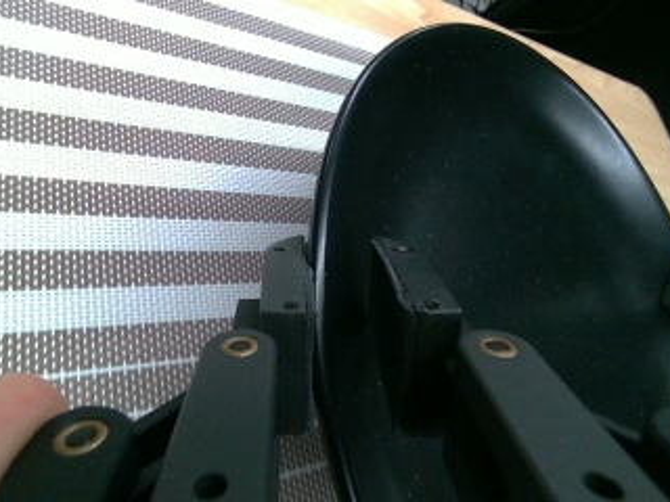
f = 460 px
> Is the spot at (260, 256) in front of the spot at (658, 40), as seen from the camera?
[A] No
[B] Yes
[B]
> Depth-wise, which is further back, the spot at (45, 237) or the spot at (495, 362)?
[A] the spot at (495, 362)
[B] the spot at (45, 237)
[B]
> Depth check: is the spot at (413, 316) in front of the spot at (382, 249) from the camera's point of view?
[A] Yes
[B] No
[A]
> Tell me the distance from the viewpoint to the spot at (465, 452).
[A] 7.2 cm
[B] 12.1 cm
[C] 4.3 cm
[A]
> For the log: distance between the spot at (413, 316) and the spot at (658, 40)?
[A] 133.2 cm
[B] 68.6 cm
[A]
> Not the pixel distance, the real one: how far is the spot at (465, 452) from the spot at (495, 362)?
1.6 cm
